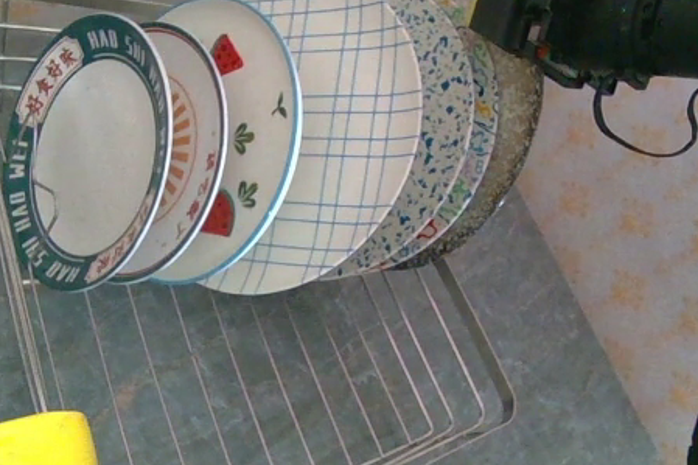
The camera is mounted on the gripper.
(1) How far are you from the green-rimmed plate at [87, 153]? Measure from the fingertips. Answer in cm.
Solution: 38.7 cm
